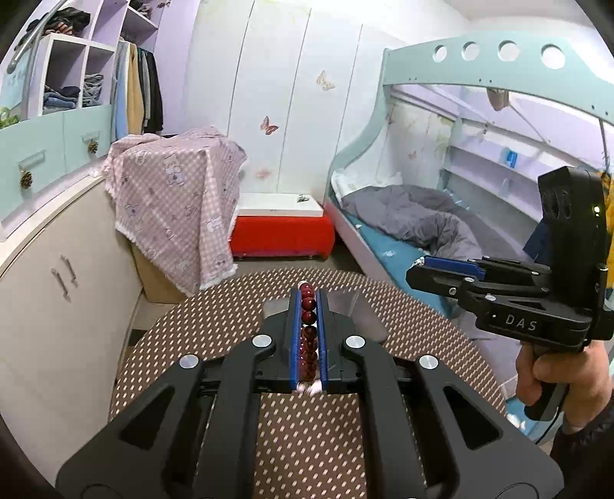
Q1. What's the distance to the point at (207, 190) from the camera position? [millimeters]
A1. ~849 mm

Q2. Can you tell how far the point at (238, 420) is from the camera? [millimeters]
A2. ~45 mm

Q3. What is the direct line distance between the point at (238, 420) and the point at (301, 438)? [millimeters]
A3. ~227 mm

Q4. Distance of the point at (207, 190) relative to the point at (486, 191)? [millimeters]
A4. ~1962 mm

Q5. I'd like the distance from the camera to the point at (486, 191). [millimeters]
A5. ~1503 mm

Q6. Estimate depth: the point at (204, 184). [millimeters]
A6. ~846 mm

